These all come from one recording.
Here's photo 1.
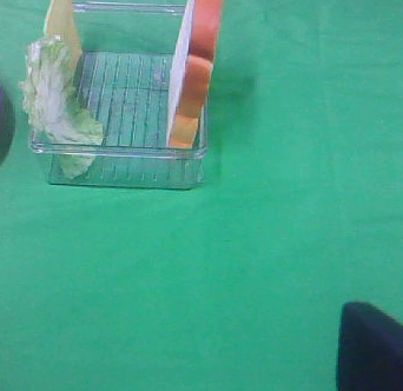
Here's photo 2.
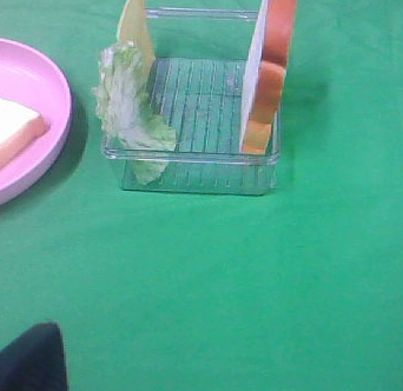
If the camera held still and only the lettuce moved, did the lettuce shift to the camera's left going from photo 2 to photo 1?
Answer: Yes.
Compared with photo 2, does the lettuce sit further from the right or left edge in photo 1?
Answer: Right.
